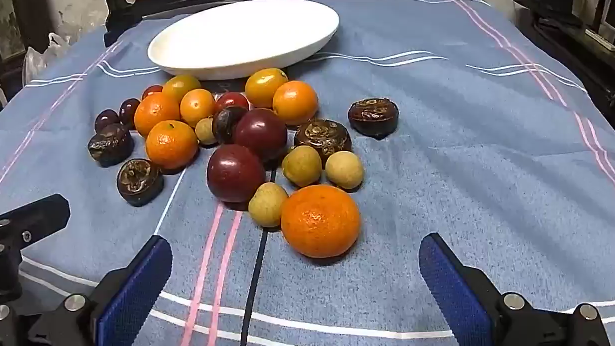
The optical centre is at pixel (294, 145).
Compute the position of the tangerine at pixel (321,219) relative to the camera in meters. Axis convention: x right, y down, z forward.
(0.013, 0.035, 0.154)
